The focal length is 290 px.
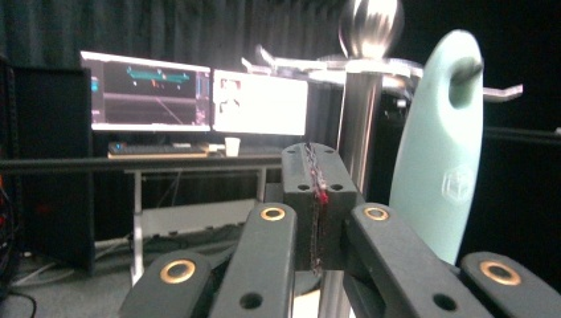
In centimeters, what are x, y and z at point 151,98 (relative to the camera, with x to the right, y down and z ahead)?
(-63.3, -29.8, 140.5)

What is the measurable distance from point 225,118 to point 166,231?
2.358ft

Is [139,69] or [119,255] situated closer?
[139,69]

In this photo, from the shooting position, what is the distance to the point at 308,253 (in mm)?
86

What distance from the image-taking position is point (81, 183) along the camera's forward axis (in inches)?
53.51

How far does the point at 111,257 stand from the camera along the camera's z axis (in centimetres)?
176.6

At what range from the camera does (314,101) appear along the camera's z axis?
2.376 m

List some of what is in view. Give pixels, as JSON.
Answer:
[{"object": "whisk handle", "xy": [439, 153]}]

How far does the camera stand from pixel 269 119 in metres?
1.711

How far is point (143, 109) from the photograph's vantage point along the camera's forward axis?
1394mm

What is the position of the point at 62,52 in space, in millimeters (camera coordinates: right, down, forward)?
(-1147, -564, 1501)

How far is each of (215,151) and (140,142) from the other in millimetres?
429

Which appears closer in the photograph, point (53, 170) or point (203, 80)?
point (53, 170)

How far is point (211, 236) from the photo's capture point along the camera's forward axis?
6.950ft

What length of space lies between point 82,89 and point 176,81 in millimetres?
407

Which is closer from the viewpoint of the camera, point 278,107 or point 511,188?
point 511,188

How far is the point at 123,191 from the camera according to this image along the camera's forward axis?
72.42 inches

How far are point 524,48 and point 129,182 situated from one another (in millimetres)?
2102
